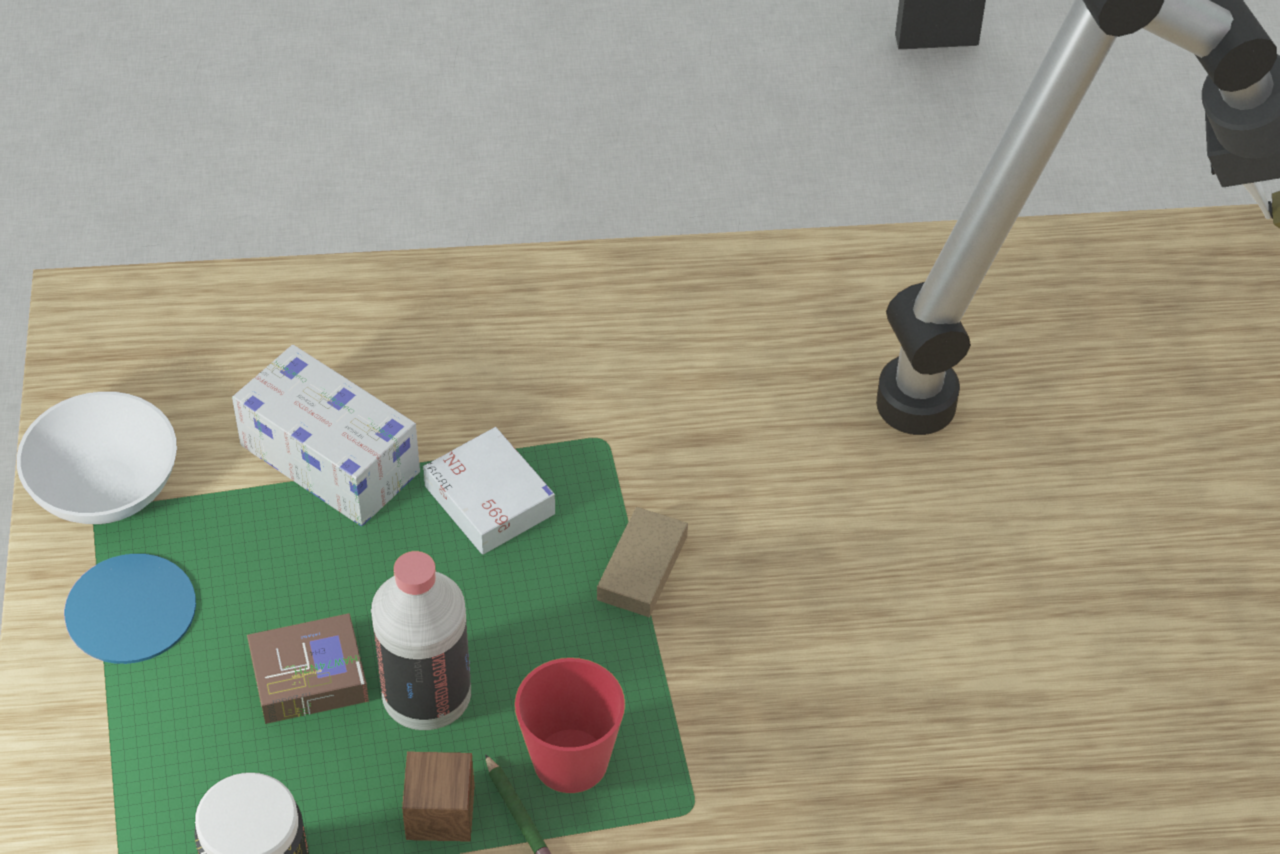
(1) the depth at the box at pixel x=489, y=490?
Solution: Approx. 2.07 metres
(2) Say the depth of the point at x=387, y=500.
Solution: Approx. 2.09 metres
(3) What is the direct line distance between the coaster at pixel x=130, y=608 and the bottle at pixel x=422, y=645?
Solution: Approx. 0.29 metres
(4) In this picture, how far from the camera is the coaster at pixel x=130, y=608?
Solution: Approx. 2.02 metres
